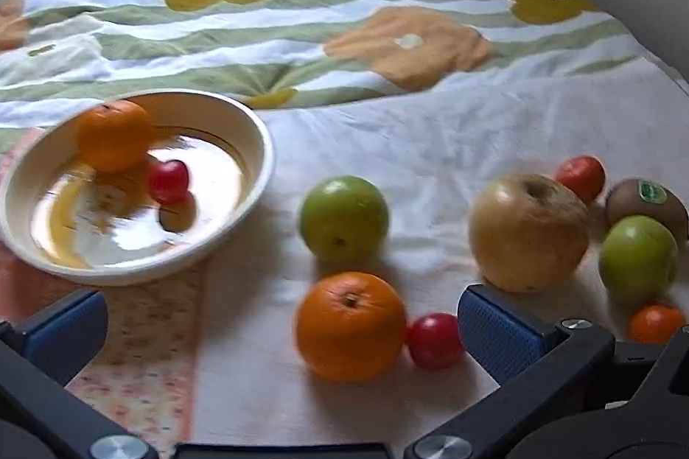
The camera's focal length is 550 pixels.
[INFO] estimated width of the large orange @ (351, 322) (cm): 5.5
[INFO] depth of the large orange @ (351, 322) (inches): 10.0
